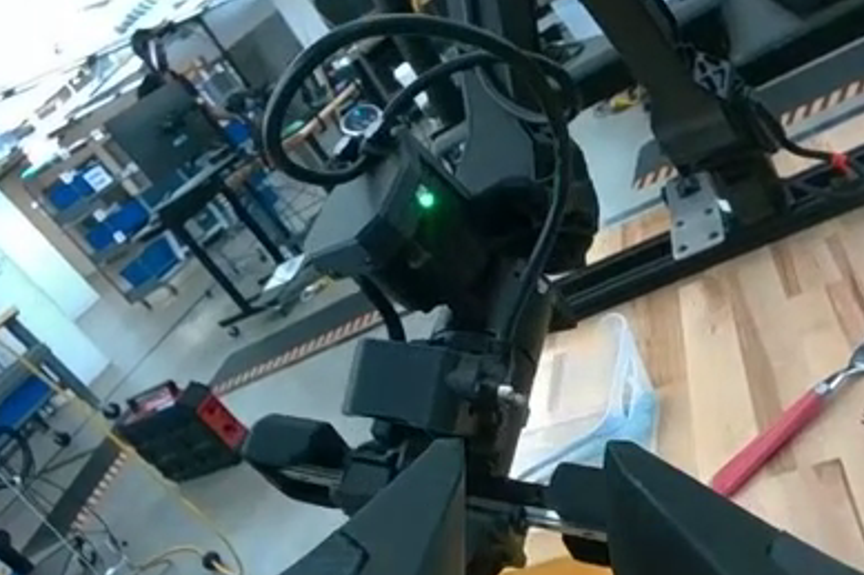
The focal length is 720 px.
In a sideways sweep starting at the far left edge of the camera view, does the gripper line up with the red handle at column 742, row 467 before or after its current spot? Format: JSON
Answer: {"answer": "after"}
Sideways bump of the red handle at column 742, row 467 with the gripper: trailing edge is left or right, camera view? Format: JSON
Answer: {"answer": "left"}
